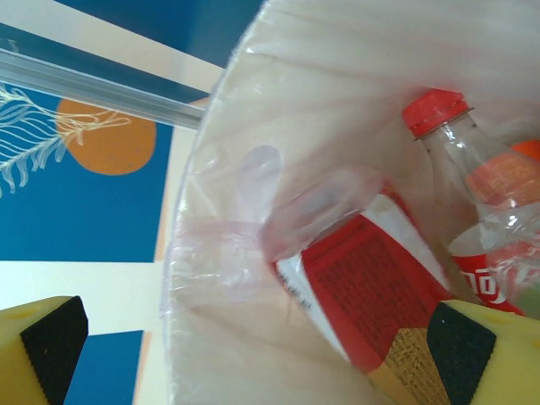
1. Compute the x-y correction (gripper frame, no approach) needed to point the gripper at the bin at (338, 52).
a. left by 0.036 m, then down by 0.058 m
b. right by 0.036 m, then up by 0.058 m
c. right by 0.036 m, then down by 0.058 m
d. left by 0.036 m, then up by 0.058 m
b
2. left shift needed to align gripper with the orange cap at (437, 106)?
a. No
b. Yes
a
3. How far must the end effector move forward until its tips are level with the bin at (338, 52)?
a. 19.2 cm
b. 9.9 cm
b
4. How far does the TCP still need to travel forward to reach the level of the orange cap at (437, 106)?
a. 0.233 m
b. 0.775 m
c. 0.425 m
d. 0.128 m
d
